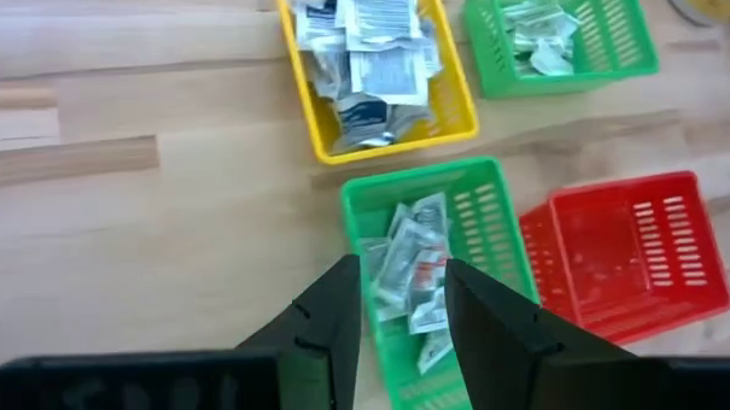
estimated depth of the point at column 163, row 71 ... 0.278 meters
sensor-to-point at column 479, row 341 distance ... 0.081 meters
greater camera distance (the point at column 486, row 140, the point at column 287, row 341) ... The point at column 486, row 140
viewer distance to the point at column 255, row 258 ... 0.271 meters
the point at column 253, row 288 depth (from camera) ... 0.267 meters
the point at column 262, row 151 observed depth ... 0.285 meters
